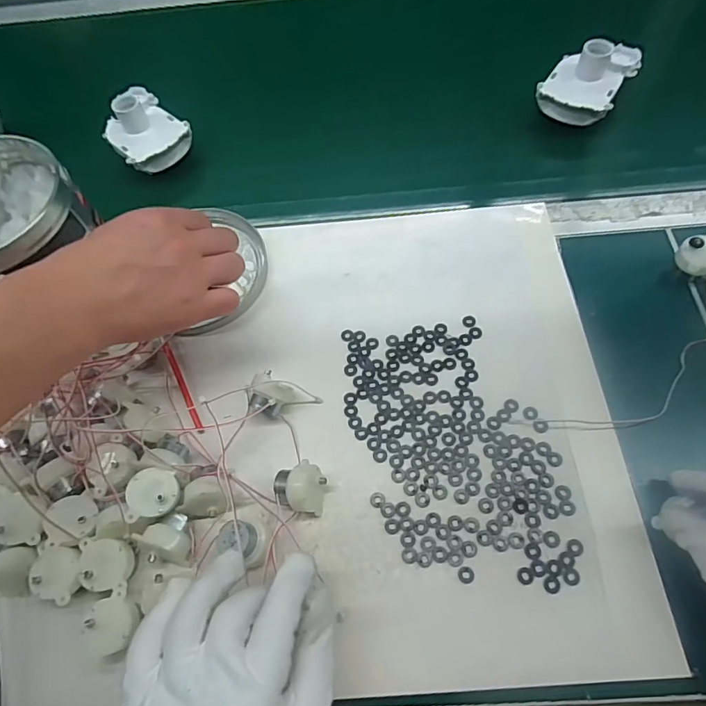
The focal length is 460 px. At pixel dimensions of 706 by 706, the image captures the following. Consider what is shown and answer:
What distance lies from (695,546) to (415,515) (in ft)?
0.554

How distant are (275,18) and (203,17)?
4.69 inches

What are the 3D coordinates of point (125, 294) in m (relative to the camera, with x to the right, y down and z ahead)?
(-0.138, -0.034, 0.283)

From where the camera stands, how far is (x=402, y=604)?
290 millimetres

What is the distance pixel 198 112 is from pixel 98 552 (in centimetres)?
81.2

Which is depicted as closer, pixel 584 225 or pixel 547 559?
pixel 547 559

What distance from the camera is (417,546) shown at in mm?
306

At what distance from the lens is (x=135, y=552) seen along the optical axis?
31.5cm

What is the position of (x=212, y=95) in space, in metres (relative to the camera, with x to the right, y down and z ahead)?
(-0.251, -0.457, 0.862)

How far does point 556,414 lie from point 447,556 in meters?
0.133

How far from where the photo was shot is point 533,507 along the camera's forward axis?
12.23 inches

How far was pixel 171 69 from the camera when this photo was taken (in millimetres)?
813

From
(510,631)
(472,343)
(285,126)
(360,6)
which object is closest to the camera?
(510,631)

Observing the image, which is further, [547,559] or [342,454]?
[342,454]

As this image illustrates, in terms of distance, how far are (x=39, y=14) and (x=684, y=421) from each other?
0.933m

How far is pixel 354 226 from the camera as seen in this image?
44.3 centimetres

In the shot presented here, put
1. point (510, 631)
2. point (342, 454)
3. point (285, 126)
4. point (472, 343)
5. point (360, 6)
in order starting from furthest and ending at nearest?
1. point (285, 126)
2. point (360, 6)
3. point (472, 343)
4. point (342, 454)
5. point (510, 631)

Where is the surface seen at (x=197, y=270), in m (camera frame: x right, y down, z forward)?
(-0.103, -0.053, 0.311)

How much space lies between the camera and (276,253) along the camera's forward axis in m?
0.434

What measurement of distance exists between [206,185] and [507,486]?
0.839 metres

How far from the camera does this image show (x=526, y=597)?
0.933 feet

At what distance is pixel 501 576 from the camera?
290mm

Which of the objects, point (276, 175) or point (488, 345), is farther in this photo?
point (276, 175)
